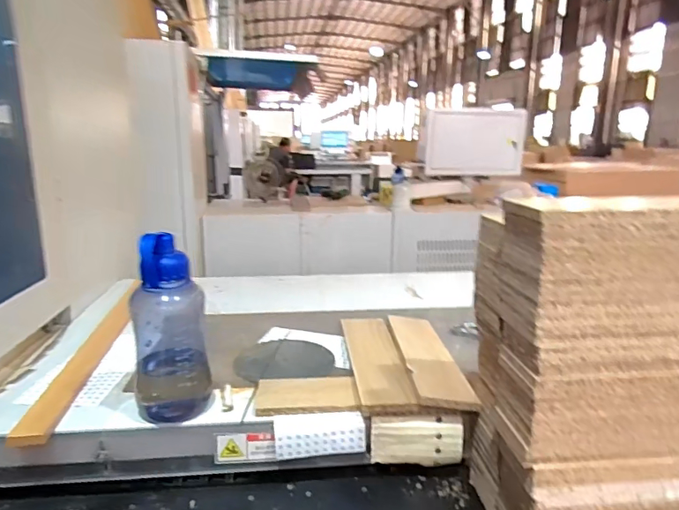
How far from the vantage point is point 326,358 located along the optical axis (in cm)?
91.3

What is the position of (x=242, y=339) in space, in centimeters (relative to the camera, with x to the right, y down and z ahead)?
(-19.4, 16.8, 97.7)

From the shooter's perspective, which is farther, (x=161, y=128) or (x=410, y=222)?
(x=410, y=222)

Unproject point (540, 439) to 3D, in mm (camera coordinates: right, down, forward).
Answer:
(224, 207, 548)

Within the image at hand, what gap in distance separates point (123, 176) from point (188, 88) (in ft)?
2.85

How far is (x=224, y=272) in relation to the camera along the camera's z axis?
251.0 cm

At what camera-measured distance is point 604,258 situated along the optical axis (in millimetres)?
513

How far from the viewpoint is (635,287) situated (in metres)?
0.53

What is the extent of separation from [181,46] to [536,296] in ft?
6.88

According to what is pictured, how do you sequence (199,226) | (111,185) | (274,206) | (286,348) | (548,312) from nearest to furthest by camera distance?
(548,312), (286,348), (111,185), (199,226), (274,206)

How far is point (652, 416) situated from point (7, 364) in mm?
1024

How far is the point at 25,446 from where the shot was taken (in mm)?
655

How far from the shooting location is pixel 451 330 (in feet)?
3.34

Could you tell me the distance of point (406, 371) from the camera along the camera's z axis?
31.36 inches

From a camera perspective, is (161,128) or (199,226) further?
(199,226)

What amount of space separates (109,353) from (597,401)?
0.80 m

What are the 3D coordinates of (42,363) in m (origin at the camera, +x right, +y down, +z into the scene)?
(-0.540, 0.196, 0.891)

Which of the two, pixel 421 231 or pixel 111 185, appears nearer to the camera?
pixel 111 185

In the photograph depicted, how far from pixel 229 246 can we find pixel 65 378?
1.71 m

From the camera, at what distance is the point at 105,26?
1417 millimetres

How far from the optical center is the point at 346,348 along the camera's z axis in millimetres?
928

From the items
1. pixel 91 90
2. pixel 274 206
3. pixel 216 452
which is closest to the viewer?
pixel 216 452

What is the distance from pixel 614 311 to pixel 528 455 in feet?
0.61
